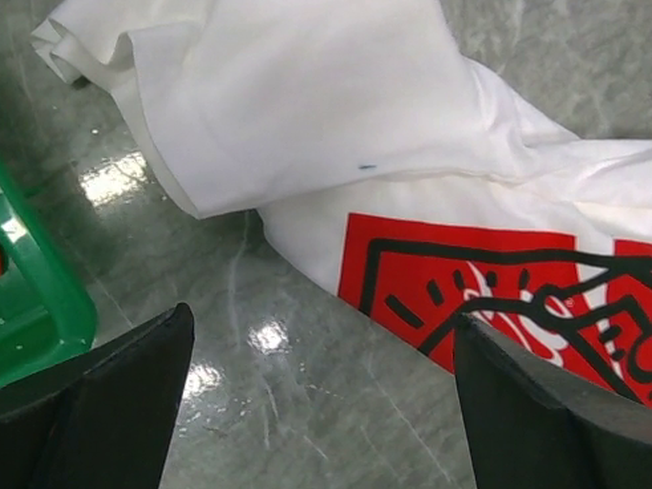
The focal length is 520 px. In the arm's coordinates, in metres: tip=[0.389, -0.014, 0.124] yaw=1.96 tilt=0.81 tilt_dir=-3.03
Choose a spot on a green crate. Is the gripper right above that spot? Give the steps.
Green crate: at (29, 318)
Spot straight below the gripper: (267, 273)
Offset right in the image ≈ -0.104 m
Offset up in the image ≈ -0.017 m
Image right, in the arm's axes = (cos(yaw), sin(yaw)) = (cos(1.96), sin(1.96)) = (-0.379, 0.925)
Image up, in the arm's axes = (-sin(yaw), cos(yaw)) = (-0.925, -0.379)
Move = offset right * image right + offset up * image up = -0.104 * (-0.379, 0.925) + (-0.017) * (-0.925, -0.379) = (0.055, -0.090) m
Target = tip + move = (0.389, -0.014) + (0.055, -0.090) = (0.444, -0.104) m
Distance to move = sqrt(0.055^2 + (-0.090)^2) = 0.105 m
Lined up (within 0.02 m)? 0.105 >= 0.02, so no
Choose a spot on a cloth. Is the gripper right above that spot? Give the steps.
Cloth: at (288, 79)
Spot straight below the gripper: (267, 273)
Offset right in the image ≈ 0.004 m
Offset up in the image ≈ 0.085 m
Image right, in the arm's axes = (cos(yaw), sin(yaw)) = (cos(1.96), sin(1.96)) = (-0.379, 0.925)
Image up, in the arm's axes = (-sin(yaw), cos(yaw)) = (-0.925, -0.379)
Move = offset right * image right + offset up * image up = 0.004 * (-0.379, 0.925) + 0.085 * (-0.925, -0.379) = (-0.080, -0.029) m
Target = tip + move = (0.389, -0.014) + (-0.080, -0.029) = (0.309, -0.043) m
Distance to move = sqrt((-0.080)^2 + (-0.029)^2) = 0.085 m
Lined up (within 0.02 m)? 0.085 >= 0.02, so no
